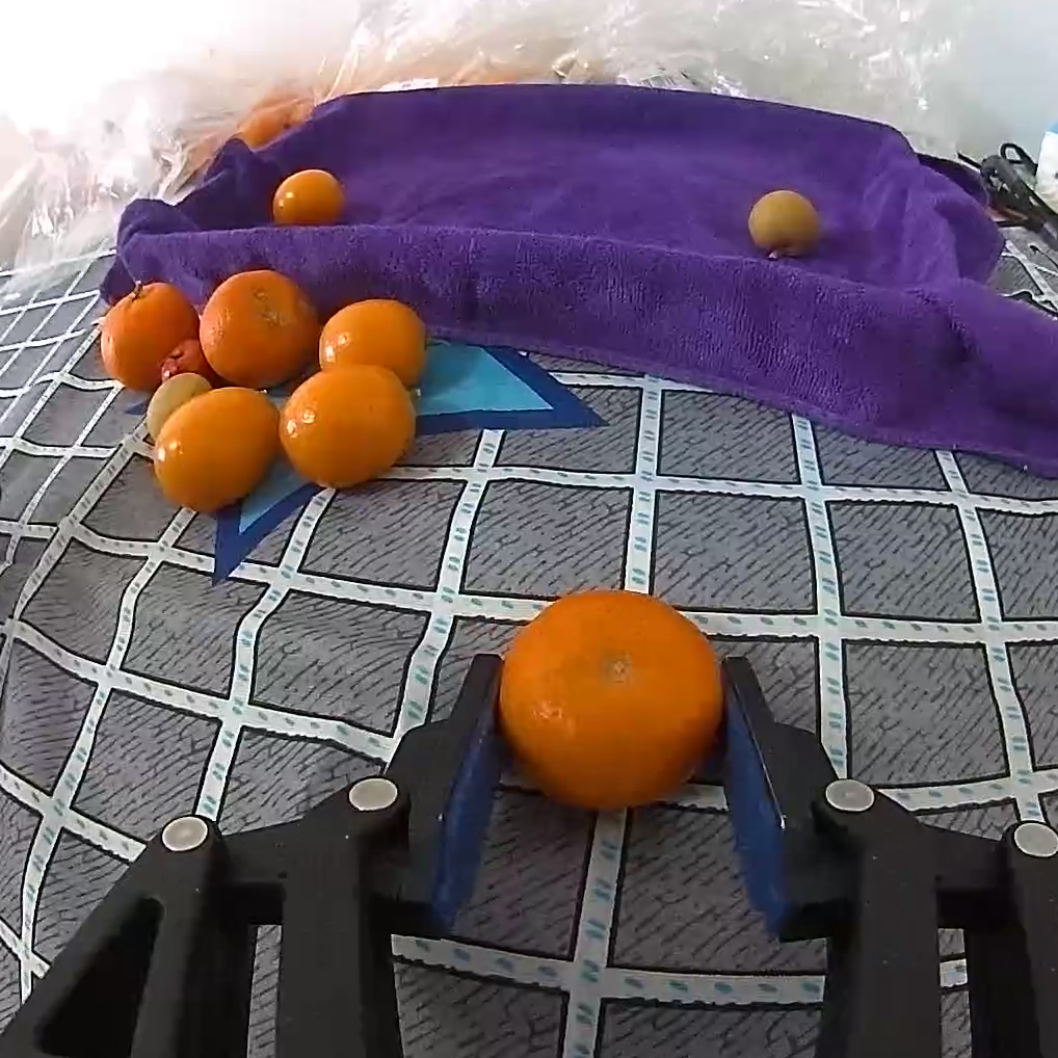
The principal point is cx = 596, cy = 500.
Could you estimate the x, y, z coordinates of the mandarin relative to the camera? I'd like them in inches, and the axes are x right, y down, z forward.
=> (0.0, 1.1, 3.9)
